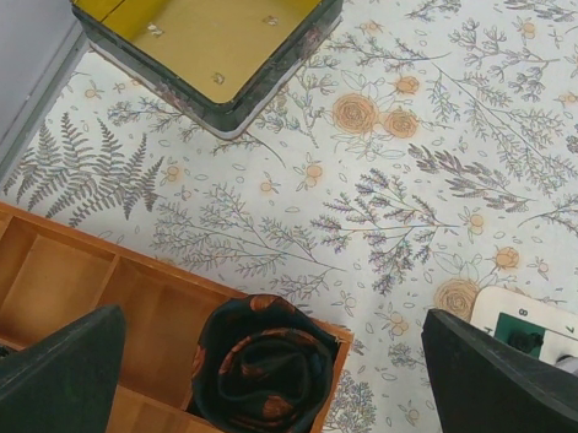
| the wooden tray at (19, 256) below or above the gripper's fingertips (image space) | Above. |
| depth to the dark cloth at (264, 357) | 0.34 metres. |
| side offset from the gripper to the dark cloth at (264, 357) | 0.01 metres left. |
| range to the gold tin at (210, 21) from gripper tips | 0.41 metres. |
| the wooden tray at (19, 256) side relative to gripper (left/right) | Left. |
